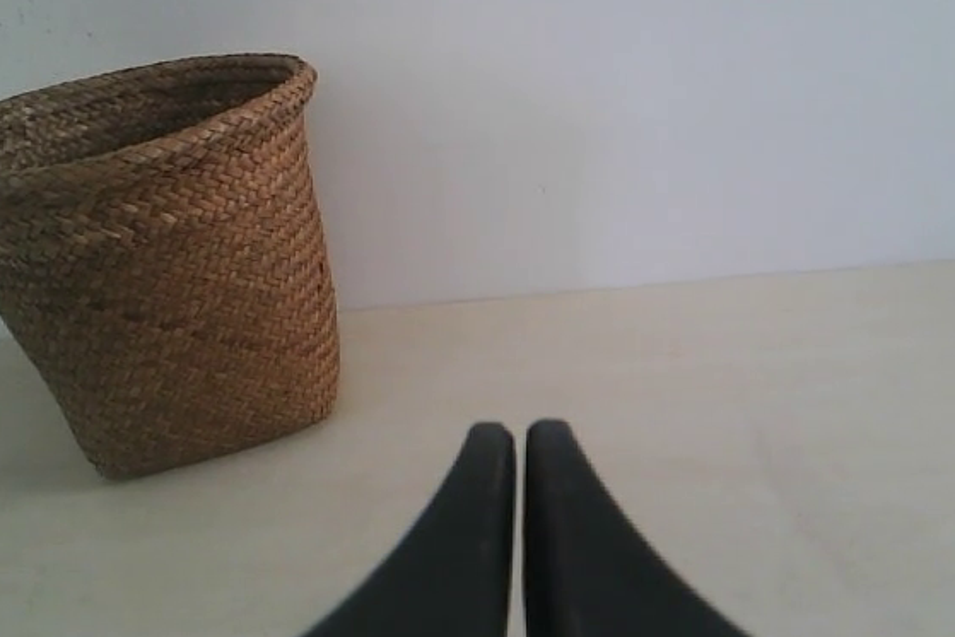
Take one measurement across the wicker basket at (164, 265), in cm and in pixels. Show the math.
True size ≈ 31.6 cm
Edges: (140, 67), (175, 467)
Apparent size = √((175 − 140)² + (467 − 67)²) = 402 px
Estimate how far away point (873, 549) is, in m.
0.462
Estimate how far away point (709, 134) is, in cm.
69.0
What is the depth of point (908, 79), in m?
0.666
